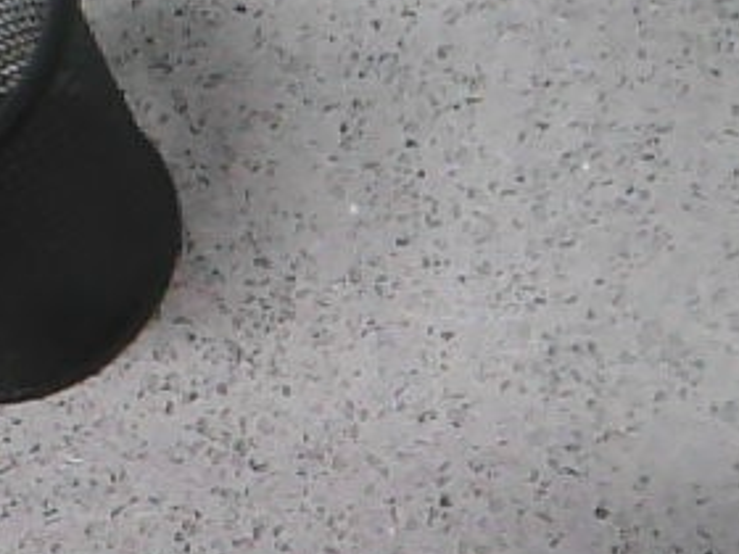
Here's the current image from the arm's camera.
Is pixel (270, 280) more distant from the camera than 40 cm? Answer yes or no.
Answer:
no
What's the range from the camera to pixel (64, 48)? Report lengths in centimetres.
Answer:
21.1 cm, roughly.
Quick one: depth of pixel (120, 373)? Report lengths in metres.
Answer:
About 0.287 m from the camera.
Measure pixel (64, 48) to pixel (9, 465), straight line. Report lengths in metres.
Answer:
Just about 0.108 m.
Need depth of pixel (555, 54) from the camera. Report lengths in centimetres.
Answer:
Depth: 30.9 cm.
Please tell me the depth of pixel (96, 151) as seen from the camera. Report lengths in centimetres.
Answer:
It's roughly 24.2 cm from the lens.
